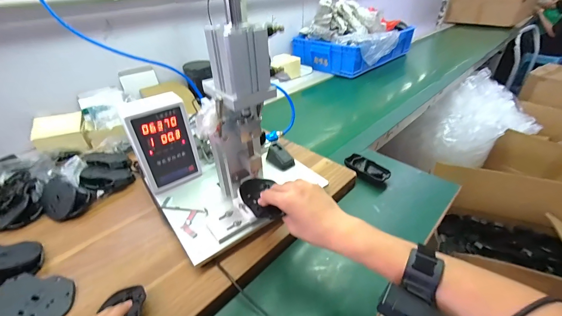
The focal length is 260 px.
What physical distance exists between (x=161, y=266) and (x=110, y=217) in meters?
0.179

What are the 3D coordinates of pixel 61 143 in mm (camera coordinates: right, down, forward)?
(-628, -40, 751)

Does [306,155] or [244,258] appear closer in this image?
[244,258]

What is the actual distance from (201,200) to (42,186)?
0.384 meters

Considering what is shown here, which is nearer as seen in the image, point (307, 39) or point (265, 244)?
point (265, 244)

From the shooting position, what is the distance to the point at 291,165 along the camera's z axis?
1.977 feet

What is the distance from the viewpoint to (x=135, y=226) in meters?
0.513

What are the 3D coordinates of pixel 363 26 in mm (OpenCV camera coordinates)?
(392, -627, 1253)

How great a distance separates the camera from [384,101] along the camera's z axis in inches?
53.37

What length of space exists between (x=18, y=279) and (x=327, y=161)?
0.599 m

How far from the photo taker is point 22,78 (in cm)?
90.5

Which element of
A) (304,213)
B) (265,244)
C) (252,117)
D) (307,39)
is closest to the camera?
(304,213)

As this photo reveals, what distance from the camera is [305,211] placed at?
37.1 centimetres

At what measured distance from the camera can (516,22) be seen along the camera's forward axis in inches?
78.44

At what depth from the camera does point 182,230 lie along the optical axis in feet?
1.533

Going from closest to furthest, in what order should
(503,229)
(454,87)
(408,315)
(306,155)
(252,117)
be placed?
(408,315), (252,117), (306,155), (503,229), (454,87)

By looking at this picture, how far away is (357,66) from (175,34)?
784 mm

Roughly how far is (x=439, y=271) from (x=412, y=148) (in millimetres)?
1069

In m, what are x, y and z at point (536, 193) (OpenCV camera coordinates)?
(0.847, 0.117, 0.874)

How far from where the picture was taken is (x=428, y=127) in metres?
1.226

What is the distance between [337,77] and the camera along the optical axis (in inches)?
51.20

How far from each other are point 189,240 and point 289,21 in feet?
4.124

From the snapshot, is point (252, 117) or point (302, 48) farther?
point (302, 48)
